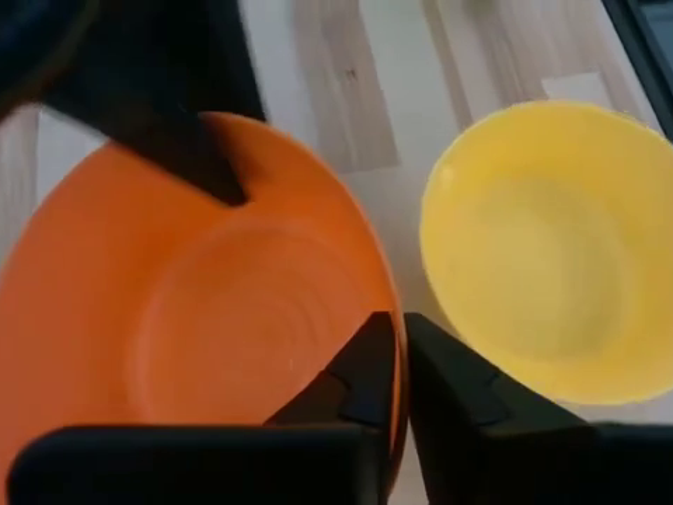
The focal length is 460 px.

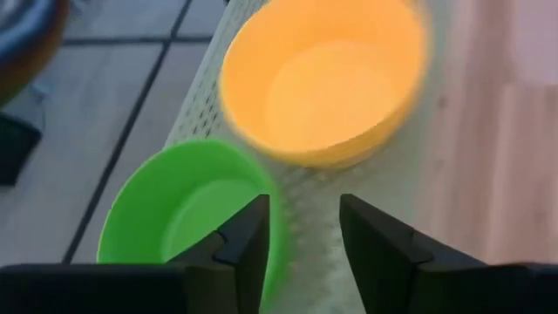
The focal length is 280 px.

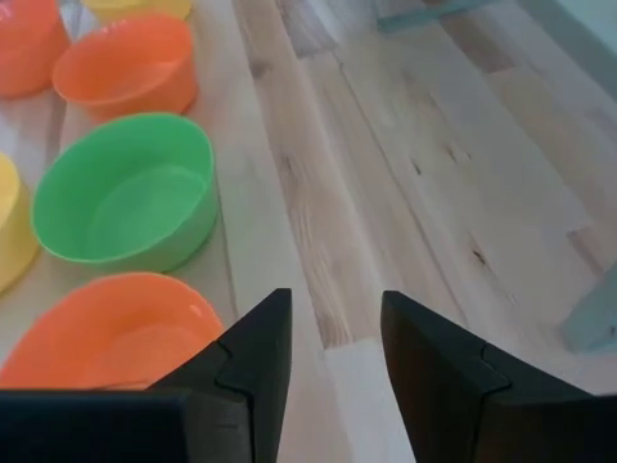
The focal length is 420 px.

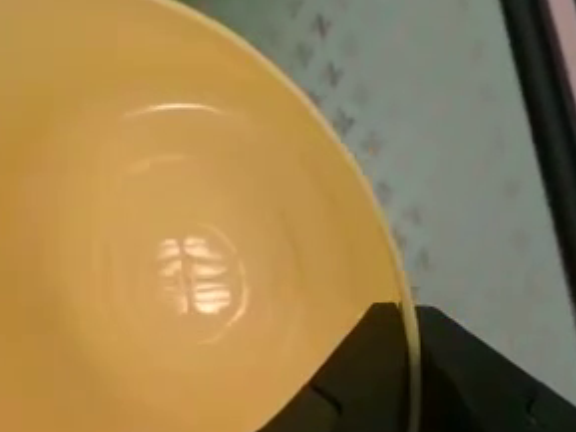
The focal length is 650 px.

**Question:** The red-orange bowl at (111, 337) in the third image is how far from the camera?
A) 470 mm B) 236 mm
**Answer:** B

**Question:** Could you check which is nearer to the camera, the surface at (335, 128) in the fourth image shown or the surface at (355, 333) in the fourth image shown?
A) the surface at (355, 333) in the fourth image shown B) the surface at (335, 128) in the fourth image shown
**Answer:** A

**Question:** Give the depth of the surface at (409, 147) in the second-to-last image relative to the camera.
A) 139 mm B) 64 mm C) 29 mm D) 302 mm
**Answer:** D

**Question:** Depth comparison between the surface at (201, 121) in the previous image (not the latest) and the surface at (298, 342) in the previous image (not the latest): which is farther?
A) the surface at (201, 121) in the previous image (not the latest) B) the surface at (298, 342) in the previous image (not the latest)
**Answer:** A

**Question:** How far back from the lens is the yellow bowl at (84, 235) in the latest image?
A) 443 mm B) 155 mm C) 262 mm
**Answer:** B

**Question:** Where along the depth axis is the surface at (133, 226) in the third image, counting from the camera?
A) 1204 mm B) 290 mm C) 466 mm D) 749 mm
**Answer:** B

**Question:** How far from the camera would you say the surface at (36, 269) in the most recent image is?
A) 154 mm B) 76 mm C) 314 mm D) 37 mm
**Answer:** A

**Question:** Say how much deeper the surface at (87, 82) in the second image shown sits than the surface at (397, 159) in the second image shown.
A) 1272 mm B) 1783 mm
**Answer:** B

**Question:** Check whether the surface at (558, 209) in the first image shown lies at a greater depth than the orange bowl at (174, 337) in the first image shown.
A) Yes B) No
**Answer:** A

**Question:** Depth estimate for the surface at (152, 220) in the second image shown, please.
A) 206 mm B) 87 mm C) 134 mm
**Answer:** A

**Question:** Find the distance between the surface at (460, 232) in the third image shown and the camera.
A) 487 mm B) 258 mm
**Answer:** B

